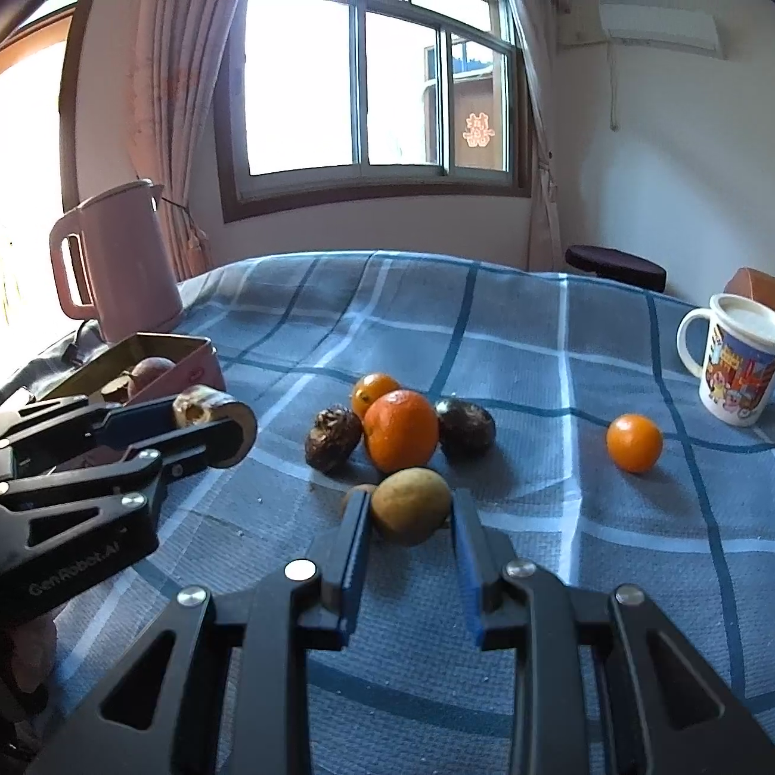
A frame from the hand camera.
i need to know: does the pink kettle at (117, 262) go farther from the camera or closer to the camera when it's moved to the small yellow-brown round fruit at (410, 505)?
closer
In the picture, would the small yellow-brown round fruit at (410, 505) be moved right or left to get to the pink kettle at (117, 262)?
left
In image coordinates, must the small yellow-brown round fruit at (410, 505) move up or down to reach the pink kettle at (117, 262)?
up
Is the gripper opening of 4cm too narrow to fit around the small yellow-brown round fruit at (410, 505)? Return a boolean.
false
